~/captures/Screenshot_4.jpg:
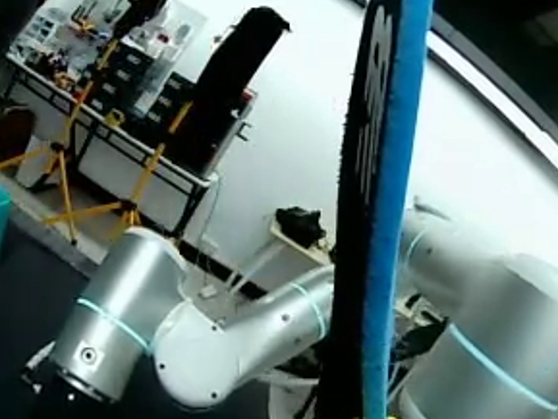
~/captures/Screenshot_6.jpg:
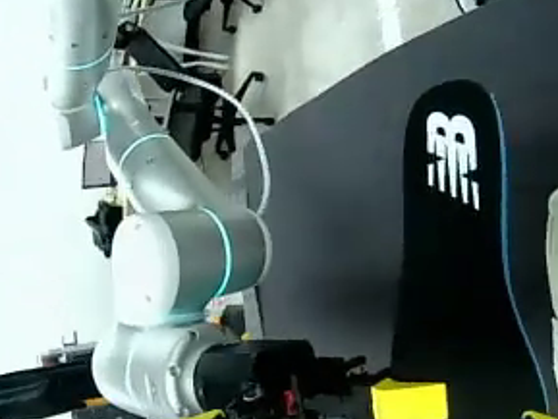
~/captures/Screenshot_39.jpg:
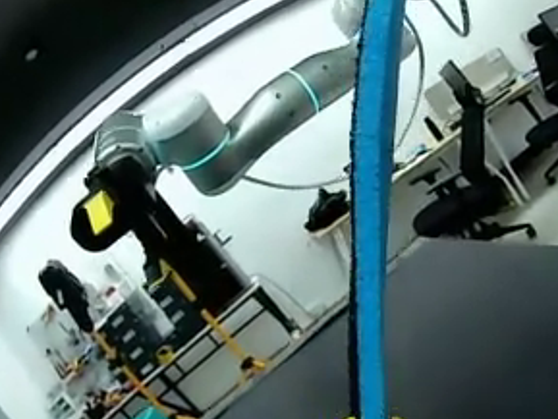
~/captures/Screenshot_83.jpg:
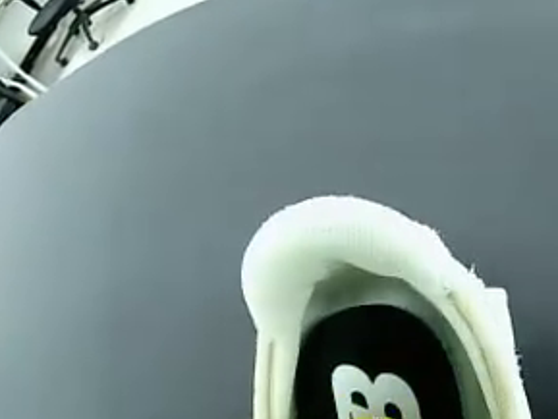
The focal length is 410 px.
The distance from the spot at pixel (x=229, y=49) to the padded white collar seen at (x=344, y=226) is 0.289 metres.
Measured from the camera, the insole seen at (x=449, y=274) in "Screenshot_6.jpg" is 0.193 metres away.
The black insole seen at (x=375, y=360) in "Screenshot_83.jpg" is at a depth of 0.110 metres.
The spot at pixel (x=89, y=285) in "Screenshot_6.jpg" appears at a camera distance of 2.770 metres.
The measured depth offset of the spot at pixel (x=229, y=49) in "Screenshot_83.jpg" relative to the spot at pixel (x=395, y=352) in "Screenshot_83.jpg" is 0.221 metres.
